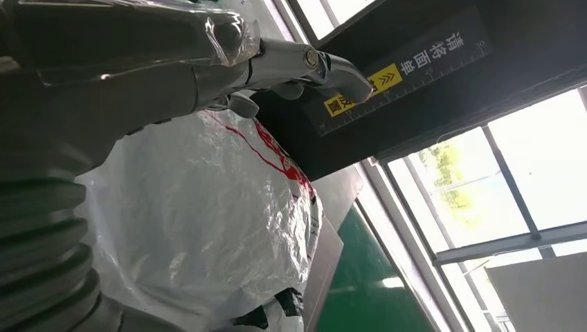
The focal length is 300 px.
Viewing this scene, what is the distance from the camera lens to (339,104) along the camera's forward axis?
256mm

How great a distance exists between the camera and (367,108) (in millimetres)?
248
